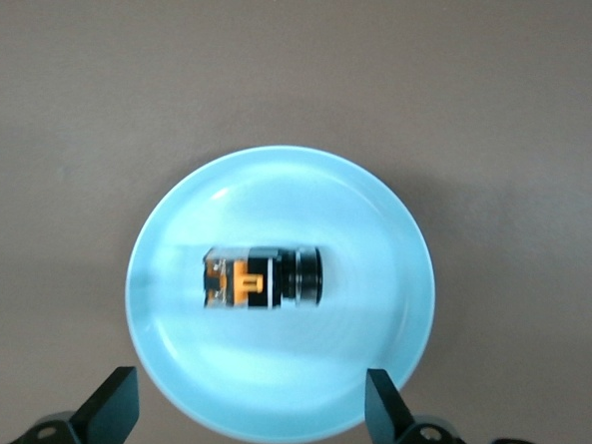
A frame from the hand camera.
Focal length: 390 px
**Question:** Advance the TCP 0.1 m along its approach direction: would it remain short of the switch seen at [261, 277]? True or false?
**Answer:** false

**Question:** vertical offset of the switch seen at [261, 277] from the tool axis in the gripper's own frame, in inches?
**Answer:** up 1.5 in

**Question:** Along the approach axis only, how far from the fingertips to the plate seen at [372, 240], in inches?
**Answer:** 3.0 in

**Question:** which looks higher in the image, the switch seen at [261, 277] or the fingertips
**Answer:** the switch seen at [261, 277]

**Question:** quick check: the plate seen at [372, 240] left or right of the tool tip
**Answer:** right

